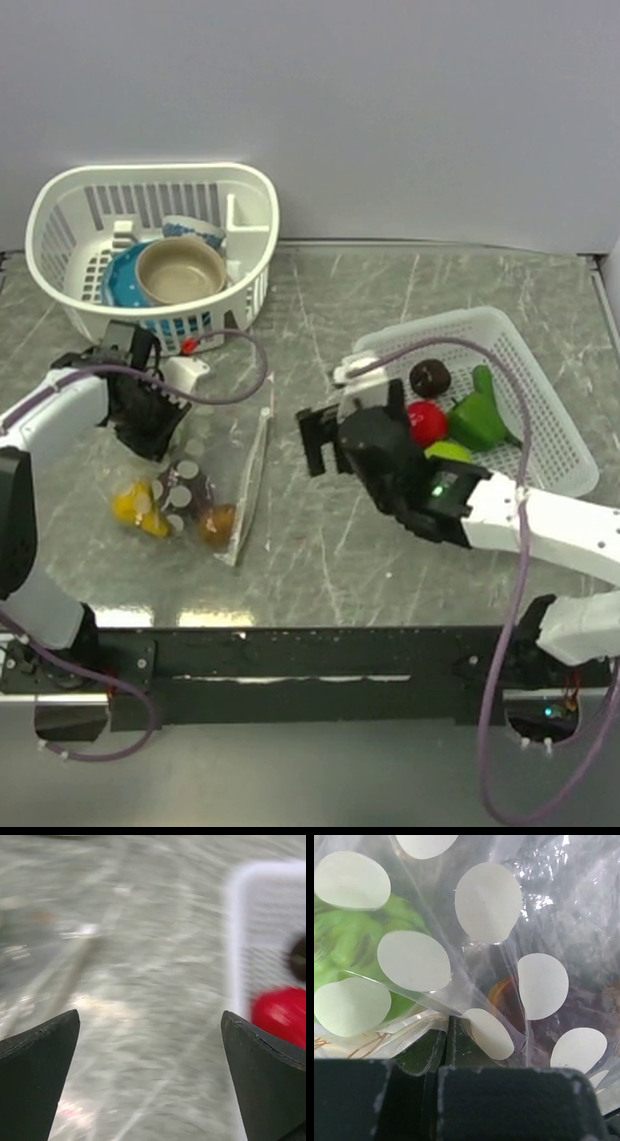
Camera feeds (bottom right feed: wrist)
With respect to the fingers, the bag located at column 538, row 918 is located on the right.
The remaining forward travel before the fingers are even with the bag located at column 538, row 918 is 5.2 centimeters.
